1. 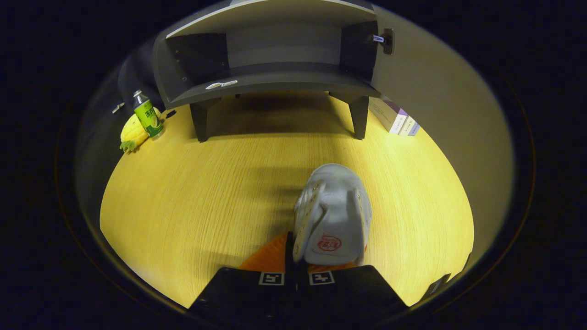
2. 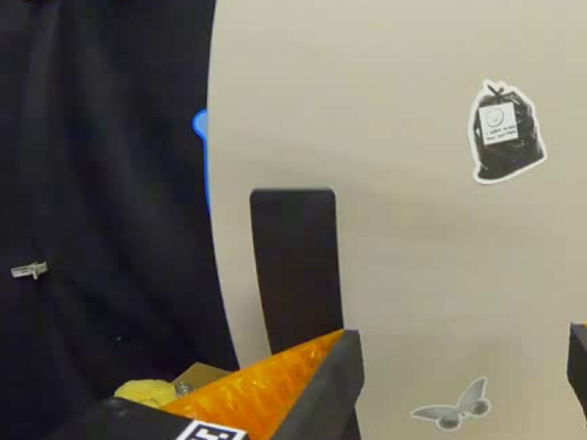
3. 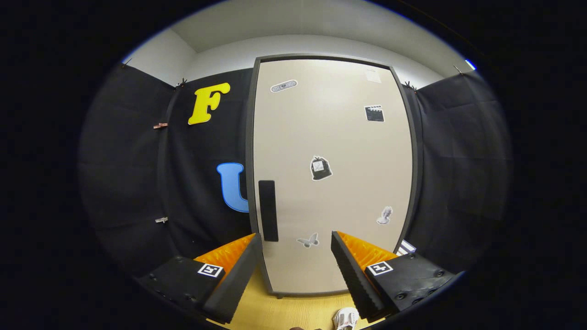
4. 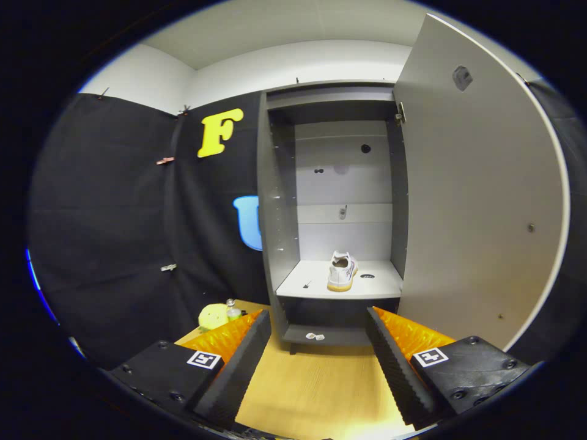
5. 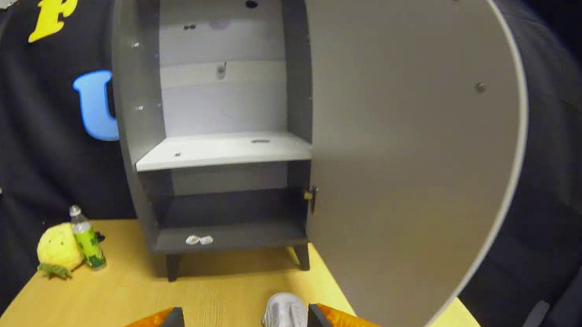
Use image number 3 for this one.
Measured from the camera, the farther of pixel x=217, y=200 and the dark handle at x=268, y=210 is pixel x=217, y=200.
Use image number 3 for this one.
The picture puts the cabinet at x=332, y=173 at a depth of 0.275 m.
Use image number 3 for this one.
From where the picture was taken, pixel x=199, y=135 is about 0.716 m away.
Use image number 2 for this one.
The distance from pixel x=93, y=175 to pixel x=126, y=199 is 0.100 m.
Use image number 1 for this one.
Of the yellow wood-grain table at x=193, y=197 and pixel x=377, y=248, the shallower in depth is pixel x=377, y=248.
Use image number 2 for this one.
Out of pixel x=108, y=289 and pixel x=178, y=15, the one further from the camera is pixel x=108, y=289.
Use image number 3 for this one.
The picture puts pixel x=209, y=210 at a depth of 0.736 m.
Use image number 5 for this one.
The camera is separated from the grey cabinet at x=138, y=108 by 0.435 m.
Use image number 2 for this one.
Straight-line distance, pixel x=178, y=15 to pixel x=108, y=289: 0.618 m.
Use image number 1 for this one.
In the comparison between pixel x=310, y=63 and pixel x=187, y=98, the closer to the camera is pixel x=187, y=98.
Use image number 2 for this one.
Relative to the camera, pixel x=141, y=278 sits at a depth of 0.869 m.
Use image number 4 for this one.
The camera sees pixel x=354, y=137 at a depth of 0.661 m.
